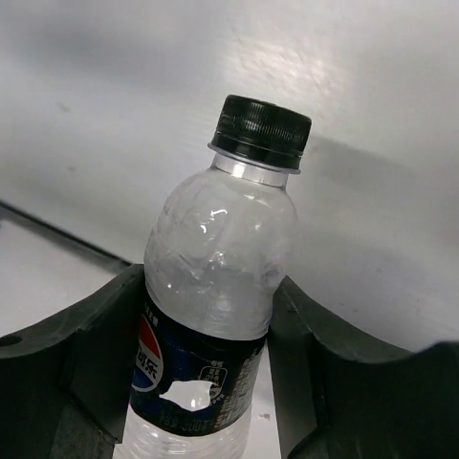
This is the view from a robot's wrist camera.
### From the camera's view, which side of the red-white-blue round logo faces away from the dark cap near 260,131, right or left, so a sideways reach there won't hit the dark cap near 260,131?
left

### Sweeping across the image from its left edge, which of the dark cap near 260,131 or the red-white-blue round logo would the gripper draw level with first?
the red-white-blue round logo

